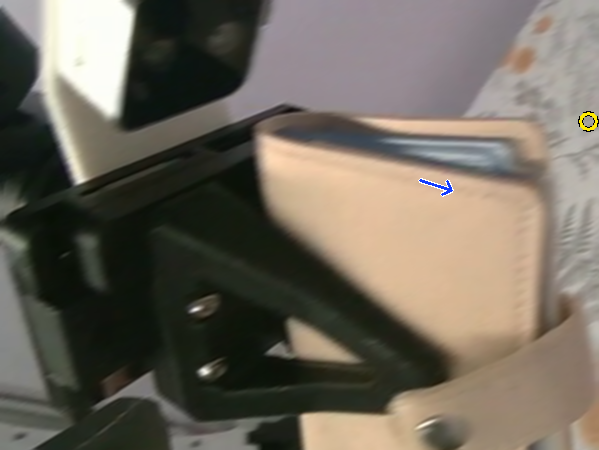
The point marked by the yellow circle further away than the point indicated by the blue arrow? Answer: yes
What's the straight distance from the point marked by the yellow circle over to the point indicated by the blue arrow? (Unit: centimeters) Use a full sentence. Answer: The point marked by the yellow circle and the point indicated by the blue arrow are 46.2 centimetres apart.
